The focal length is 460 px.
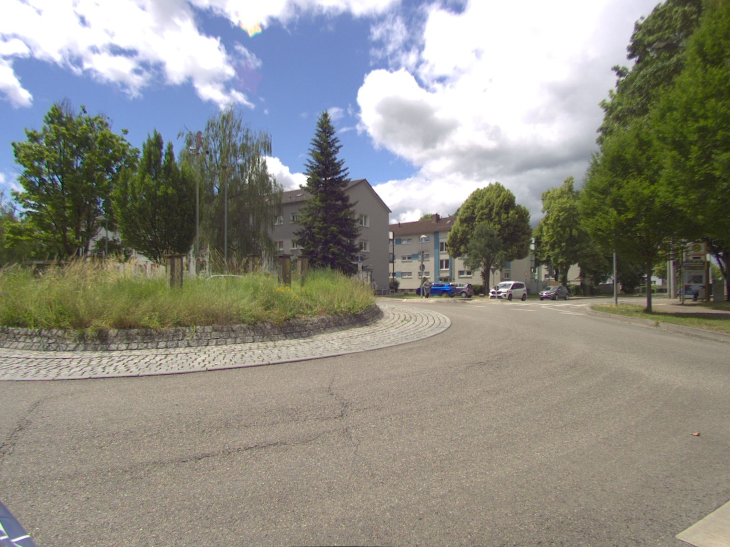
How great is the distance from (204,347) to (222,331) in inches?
21.4

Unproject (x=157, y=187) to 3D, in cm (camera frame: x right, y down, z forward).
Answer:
(-1295, -522, 2783)

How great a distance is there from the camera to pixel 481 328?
13.0m

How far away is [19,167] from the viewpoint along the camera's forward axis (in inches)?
1458

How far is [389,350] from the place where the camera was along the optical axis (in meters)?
9.29

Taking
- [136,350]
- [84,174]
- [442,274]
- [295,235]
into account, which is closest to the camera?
[136,350]

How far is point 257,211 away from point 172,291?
30.2m

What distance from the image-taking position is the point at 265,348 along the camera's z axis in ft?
30.8

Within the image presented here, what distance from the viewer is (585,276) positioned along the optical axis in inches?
3218

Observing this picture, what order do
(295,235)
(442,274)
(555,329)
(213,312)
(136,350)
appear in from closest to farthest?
(136,350), (213,312), (555,329), (295,235), (442,274)

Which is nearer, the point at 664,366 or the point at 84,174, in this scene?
the point at 664,366

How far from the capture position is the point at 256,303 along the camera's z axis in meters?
10.7

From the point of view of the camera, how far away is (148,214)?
26927 mm

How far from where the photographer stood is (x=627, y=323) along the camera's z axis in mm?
15132

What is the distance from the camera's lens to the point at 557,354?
29.1ft

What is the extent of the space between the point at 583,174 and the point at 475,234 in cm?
3496

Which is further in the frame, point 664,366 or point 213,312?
point 213,312

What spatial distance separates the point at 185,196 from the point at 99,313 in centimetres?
2049

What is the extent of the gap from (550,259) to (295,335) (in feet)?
243

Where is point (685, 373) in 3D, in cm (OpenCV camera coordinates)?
(494, 150, 728)

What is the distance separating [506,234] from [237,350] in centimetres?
4998

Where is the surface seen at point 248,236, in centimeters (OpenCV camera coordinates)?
(-1021, -311, 3929)

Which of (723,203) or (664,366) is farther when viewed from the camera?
(723,203)
